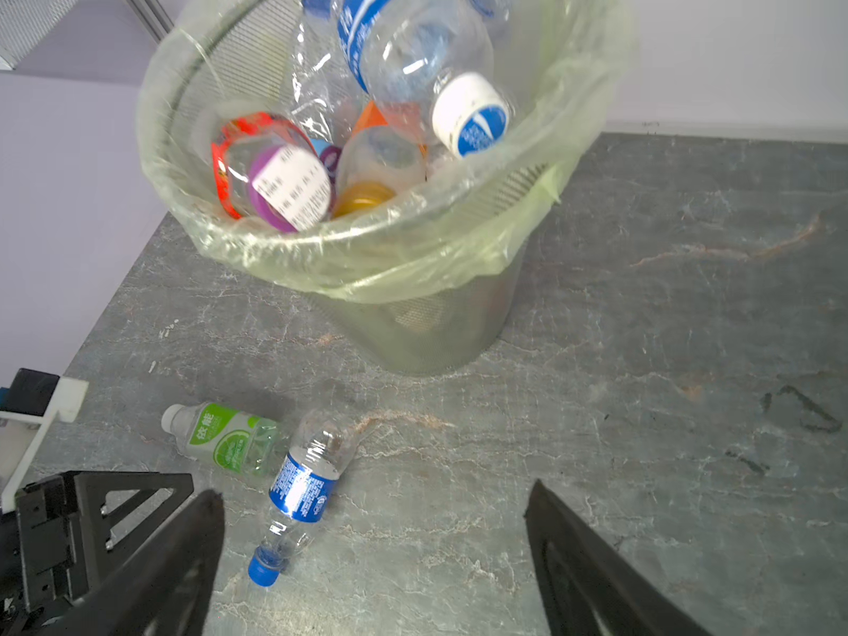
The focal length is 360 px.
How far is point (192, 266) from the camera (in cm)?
58.7
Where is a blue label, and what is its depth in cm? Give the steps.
Pixel: (300, 491)
Opposite edges: (276, 478), (325, 503)
Span in pixels = √((325 − 276)² + (503 − 478)²) = 55 px
True span ≈ 5.2 cm
Depth = focal length × true span / span in pixels = 360 × 5.2 / 55 = 34.0 cm
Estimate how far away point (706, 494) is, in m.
0.299
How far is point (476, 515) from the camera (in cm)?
33.8
